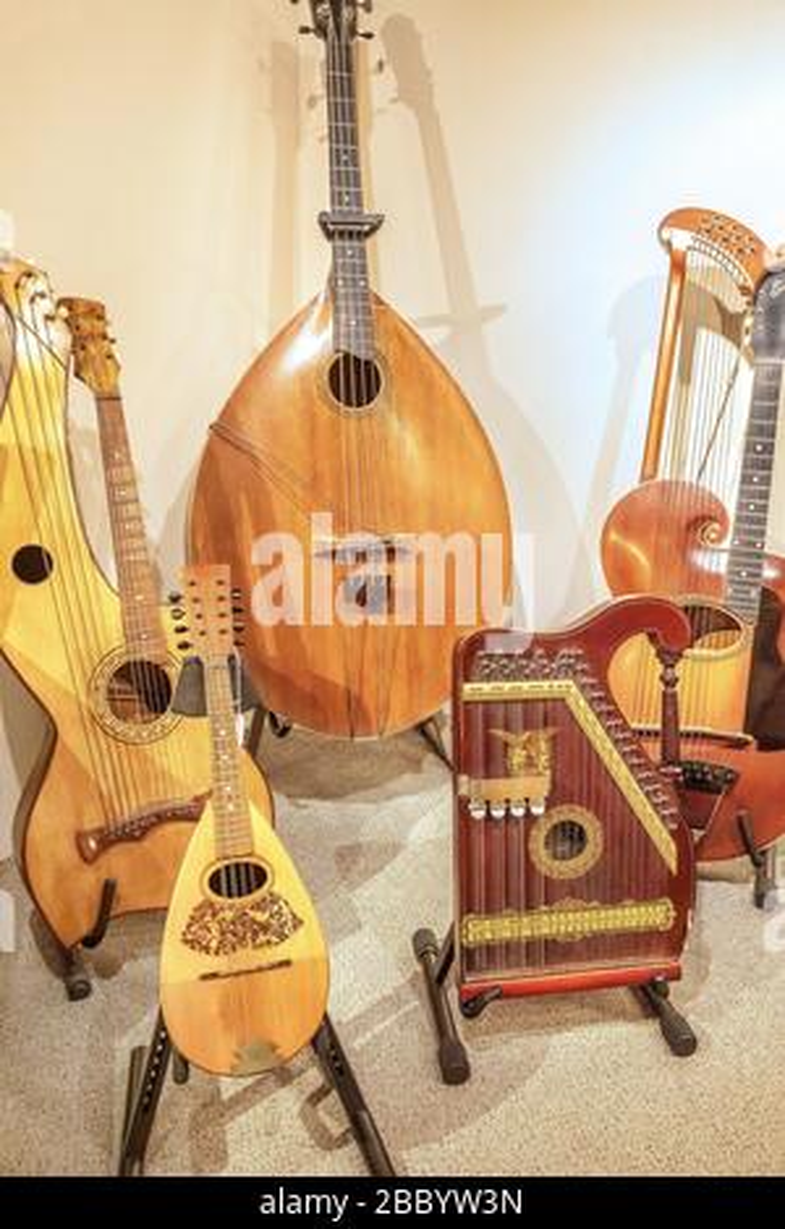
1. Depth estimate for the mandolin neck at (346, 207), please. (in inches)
69.7 in
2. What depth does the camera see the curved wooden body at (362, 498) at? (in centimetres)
185.9 cm
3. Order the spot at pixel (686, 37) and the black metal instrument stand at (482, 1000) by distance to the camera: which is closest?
The black metal instrument stand at (482, 1000)
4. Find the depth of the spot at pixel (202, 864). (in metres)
1.421 m
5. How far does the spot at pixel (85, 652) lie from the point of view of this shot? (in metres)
1.615 m
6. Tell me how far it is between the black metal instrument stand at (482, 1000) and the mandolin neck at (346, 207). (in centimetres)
112.6 cm
